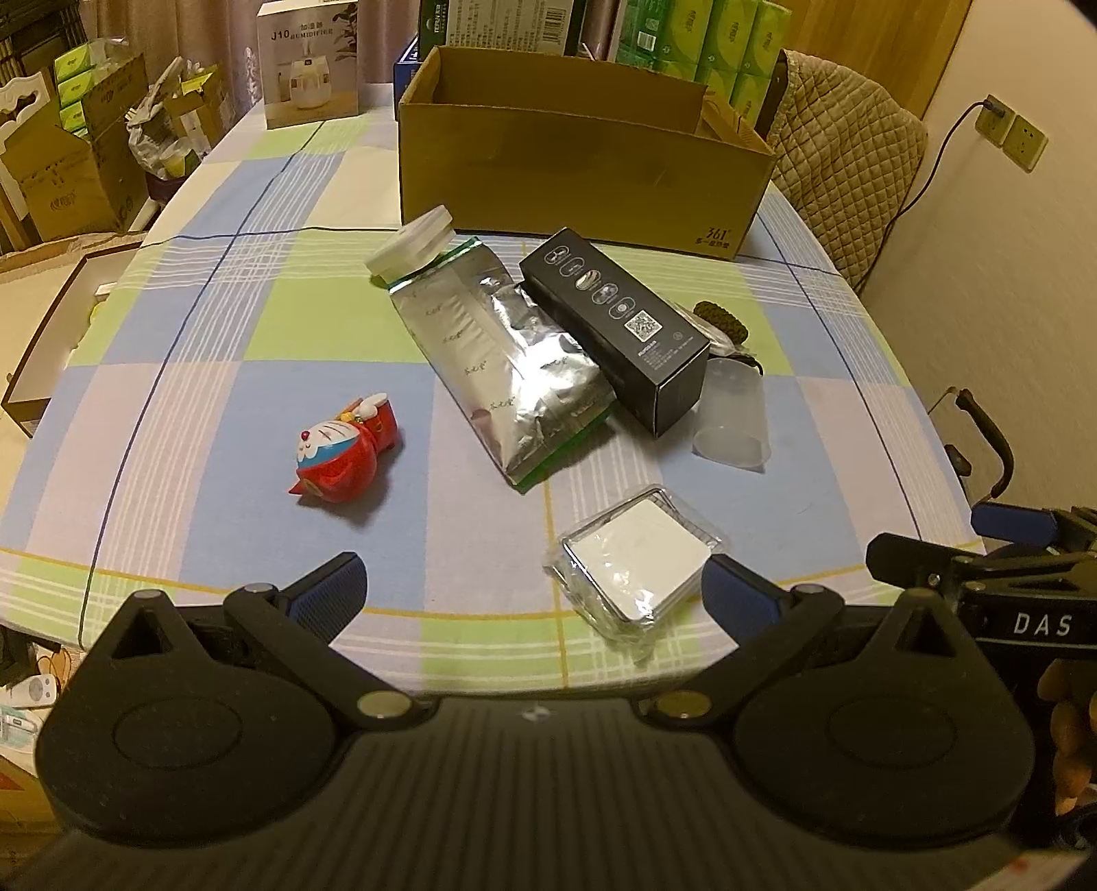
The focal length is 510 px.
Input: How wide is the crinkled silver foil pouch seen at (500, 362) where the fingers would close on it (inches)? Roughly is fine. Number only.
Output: 3
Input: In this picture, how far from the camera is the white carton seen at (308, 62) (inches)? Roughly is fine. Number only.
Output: 19
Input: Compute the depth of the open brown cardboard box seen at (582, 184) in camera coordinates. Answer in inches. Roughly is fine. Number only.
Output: 16
